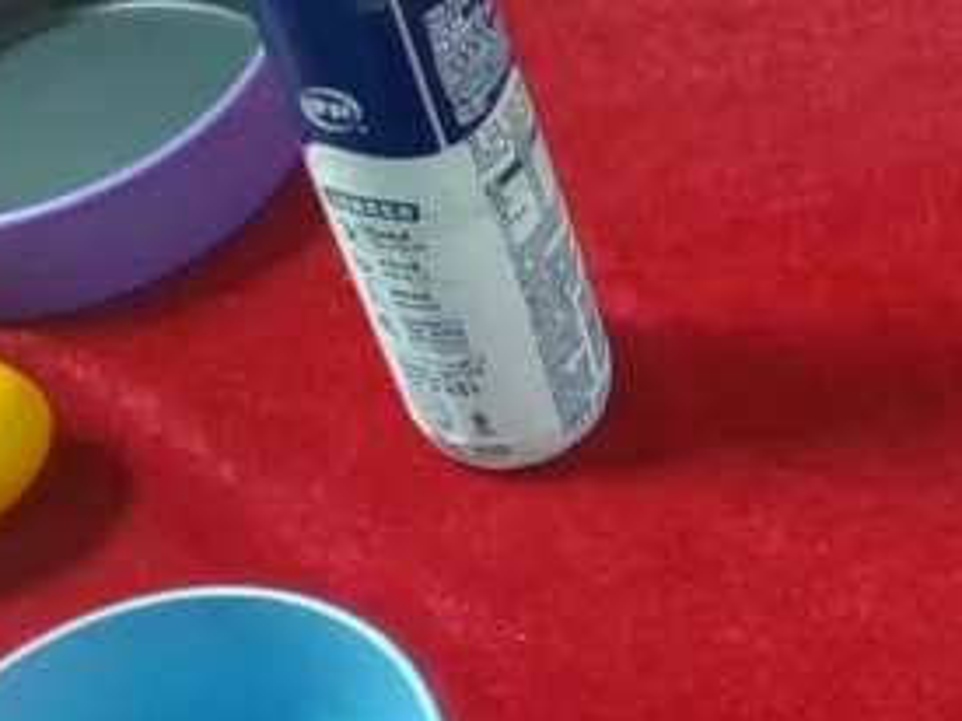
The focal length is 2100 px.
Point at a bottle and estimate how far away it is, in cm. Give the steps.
Position in the image: (404, 103)
Edges: (298, 133), (508, 46)
Span in pixels = √((508 - 298)² + (133 - 46)²) = 227 px
True span ≈ 4.6 cm
Distance from the camera = focal length · true span / span in pixels = 2100 · 4.6 / 227 = 42.6 cm
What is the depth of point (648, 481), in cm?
49.8
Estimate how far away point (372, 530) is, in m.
0.50
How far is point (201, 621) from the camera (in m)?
0.42
